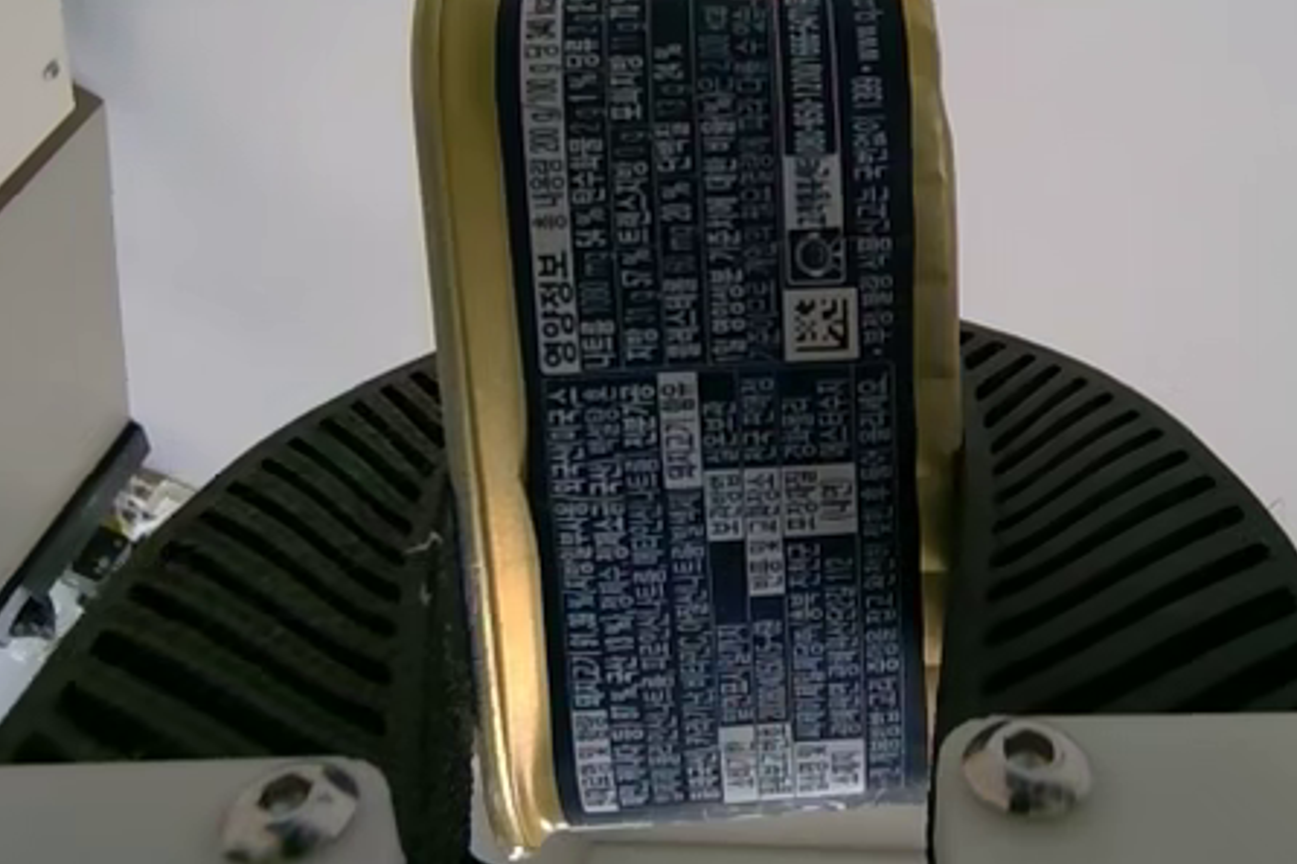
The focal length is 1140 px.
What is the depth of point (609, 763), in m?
0.109
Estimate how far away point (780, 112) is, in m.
0.101
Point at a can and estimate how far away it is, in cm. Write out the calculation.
Position in the image: (687, 173)
Edges: (447, 405), (957, 358)
Size in the image = √((957 - 447)² + (405 - 358)²) = 512 px
Real size ≈ 4.7 cm
Distance from the camera = focal length × real size / size in the image = 1140 × 4.7 / 512 = 10.5 cm
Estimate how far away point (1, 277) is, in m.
0.936
